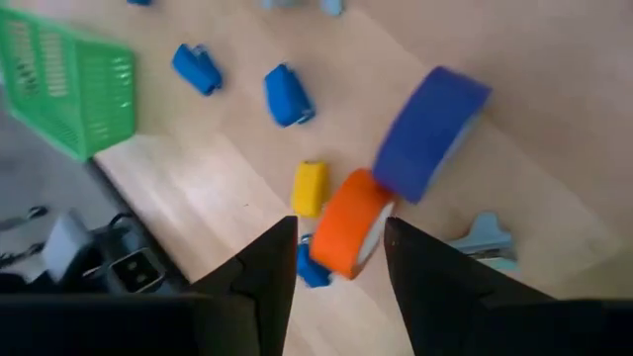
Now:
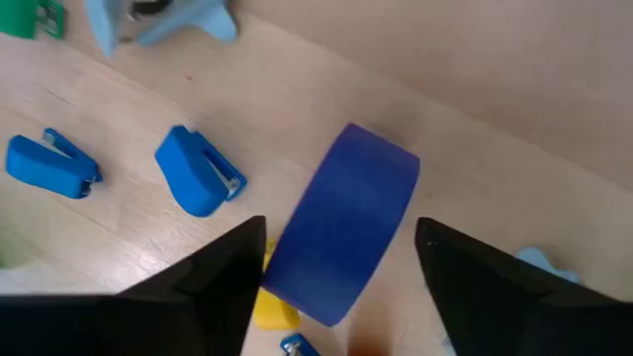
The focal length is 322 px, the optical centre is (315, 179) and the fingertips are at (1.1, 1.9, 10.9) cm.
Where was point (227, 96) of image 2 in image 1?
[322, 52]
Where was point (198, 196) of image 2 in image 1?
[283, 114]
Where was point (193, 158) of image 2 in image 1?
[288, 88]
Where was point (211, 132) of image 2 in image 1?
[304, 73]
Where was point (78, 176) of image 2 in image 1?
[211, 81]
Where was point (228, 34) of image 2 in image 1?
[335, 10]
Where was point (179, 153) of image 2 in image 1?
[280, 83]
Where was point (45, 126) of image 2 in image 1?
[199, 42]
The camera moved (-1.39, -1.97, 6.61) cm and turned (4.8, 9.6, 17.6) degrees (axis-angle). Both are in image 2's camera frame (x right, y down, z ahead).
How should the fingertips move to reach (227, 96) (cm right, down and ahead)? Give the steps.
Match in image 1: (322, 52)
Lens distortion: small
Corrected for the turn = (322, 52) rotated by (-4.8, -9.6, -17.6) degrees = (235, 92)
Parallax in x = 235 - 227 = 8 px, too small to triangulate
Depth by eye ≈ 13.3 cm
Right of the camera = (x - centre x) * depth / focal length = (227 - 315) * 13.3 / 322 = -3.6 cm
Down from the camera = (y - centre y) * depth / focal length = (96 - 179) * 13.3 / 322 = -3.4 cm
Offset = (right, down, depth) - fingertips = (-3.6, -3.4, 13.3) - (1.1, 1.9, 10.9) = (-4.7, -5.3, 2.4) cm
Between the fingers? no
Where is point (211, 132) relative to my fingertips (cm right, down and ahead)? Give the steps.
Match in image 1: (304, 73)
Lens distortion: small
Corrected for the turn = (304, 73) rotated by (-4.8, -9.6, -17.6) degrees = (223, 116)
Parallax in y = 116 - 132 = -16 px
Pixels from centre = 116 - 179 = -63 px
Depth = (focal length * move down - pixels from centre * move ahead) / parallax = (322 * (-1.97) - (-63) * 6.61) / (-16) = (-634.34 - (-416.43)) / (-16) = -217.91 / (-16) = 13.6 cm
Right of the camera = (x - centre x) * depth / focal length = (211 - 315) * 13.6 / 322 = -4.4 cm
Down from the camera = (y - centre y) * depth / focal length = (132 - 179) * 13.6 / 322 = -2.0 cm
Offset = (right, down, depth) - fingertips = (-4.4, -2.0, 13.6) - (1.1, 1.9, 10.9) = (-5.5, -3.9, 2.7) cm
Between the fingers? no
